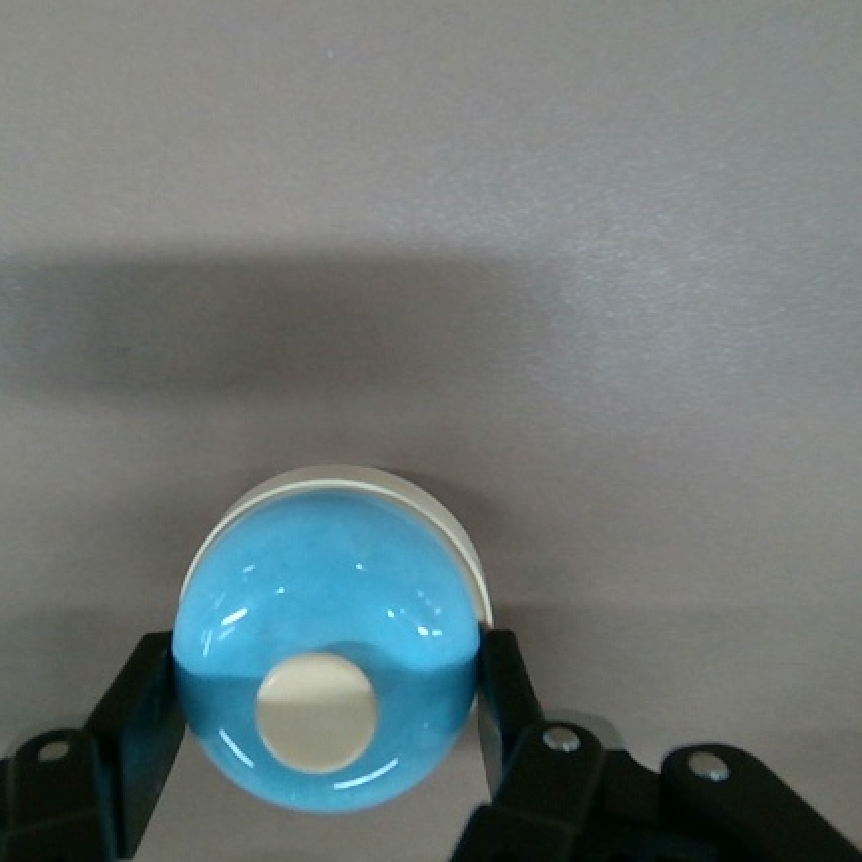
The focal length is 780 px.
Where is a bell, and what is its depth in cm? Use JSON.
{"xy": [328, 670], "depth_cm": 12.2}
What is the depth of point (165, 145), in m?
0.157
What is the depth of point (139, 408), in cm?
16.3
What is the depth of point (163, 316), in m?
0.161
